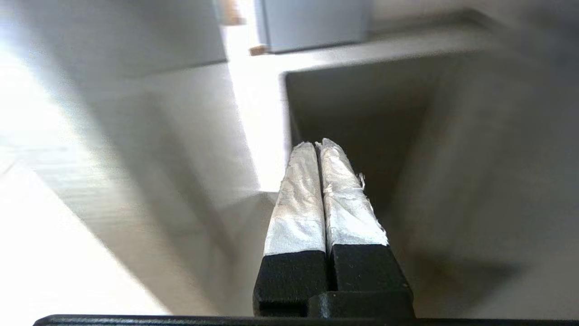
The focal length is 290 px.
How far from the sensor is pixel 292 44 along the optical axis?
1.802 meters

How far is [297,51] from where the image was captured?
1827 mm

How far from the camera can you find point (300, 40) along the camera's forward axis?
5.836ft
